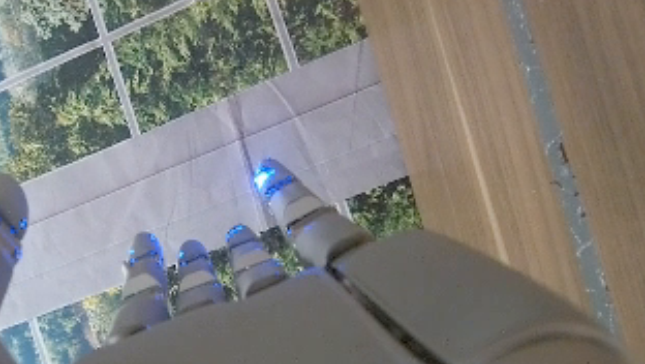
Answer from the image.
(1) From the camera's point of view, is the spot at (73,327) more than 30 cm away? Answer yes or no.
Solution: yes
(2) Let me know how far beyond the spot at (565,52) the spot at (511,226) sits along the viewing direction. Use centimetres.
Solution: 10.5 cm
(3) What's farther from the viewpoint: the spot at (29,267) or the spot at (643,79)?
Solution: the spot at (29,267)
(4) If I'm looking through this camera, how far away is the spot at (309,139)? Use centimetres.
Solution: 54.7 cm
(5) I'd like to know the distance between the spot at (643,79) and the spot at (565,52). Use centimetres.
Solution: 4.4 cm
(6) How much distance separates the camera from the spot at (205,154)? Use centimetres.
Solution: 52.7 cm
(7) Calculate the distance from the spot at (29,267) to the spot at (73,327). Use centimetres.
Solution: 8.7 cm
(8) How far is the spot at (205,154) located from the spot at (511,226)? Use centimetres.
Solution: 30.5 cm
